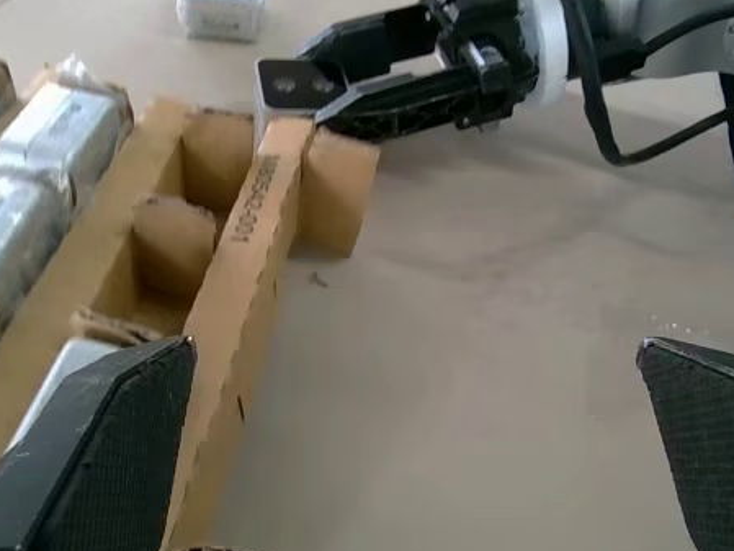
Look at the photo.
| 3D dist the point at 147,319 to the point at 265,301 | 4.3 centimeters |
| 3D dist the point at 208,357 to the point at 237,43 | 21.9 centimeters |
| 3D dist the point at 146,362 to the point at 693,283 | 25.0 centimeters |
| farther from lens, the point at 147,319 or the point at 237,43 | the point at 237,43 |
